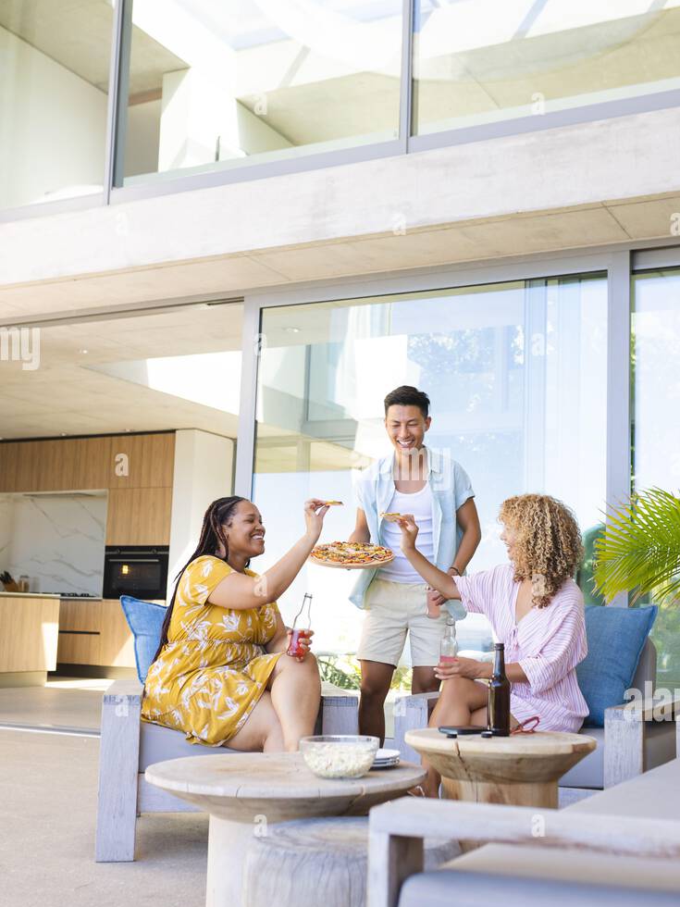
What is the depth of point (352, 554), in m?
3.898
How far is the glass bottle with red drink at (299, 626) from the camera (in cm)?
314.8
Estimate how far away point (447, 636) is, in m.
3.064
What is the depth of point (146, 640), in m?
3.584
